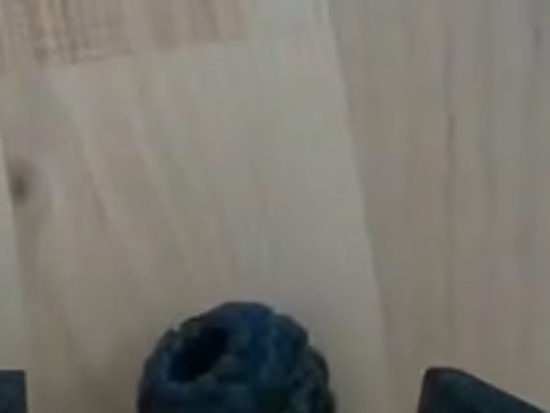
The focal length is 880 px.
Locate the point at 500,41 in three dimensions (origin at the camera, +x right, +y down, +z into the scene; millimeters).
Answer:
(30, -22, 129)

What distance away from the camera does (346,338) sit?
4.75 inches

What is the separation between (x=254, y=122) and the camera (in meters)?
0.120

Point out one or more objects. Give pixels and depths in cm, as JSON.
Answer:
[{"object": "dark berry", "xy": [241, 406], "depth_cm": 10.0}]

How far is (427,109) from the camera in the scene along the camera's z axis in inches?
4.95

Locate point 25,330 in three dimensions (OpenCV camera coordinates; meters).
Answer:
(-0.033, 0.016, 0.111)

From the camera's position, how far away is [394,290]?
0.123 metres

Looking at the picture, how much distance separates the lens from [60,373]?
0.366 ft

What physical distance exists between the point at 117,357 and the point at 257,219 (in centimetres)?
2.6

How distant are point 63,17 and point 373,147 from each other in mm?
45

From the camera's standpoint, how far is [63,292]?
4.42 inches

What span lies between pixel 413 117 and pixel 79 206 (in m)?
0.047

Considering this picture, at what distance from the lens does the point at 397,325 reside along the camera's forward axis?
0.401ft

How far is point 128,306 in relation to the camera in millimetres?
114
